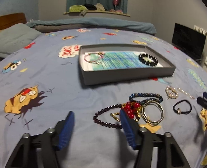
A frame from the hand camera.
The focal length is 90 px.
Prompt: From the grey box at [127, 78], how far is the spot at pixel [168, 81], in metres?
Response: 0.142

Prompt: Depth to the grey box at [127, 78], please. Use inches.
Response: 8.2

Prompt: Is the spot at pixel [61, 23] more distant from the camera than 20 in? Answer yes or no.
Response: yes

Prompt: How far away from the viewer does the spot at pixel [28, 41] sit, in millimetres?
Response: 517

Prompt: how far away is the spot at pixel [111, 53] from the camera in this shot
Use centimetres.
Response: 34.6

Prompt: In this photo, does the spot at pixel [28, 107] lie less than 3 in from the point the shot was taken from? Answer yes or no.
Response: no

